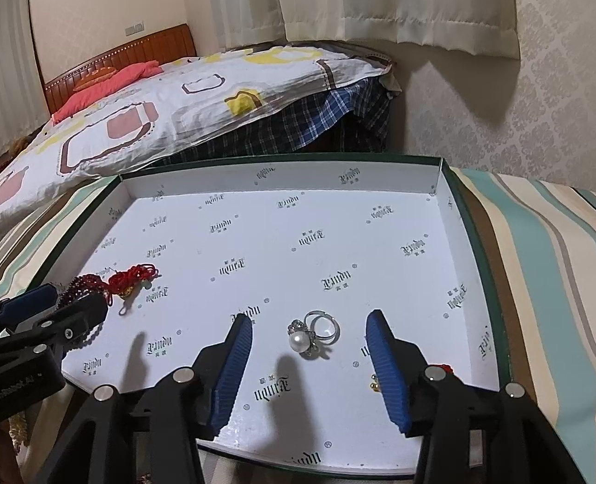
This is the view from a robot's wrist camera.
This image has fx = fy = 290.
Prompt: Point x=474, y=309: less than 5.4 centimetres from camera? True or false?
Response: False.

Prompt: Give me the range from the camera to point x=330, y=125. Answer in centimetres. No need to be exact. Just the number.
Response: 65

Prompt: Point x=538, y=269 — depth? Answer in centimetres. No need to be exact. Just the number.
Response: 15

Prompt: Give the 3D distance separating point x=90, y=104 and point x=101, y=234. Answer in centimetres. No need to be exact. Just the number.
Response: 188

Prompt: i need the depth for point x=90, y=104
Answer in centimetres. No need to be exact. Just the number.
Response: 136

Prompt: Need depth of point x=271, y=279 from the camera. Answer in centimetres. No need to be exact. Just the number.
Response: 18

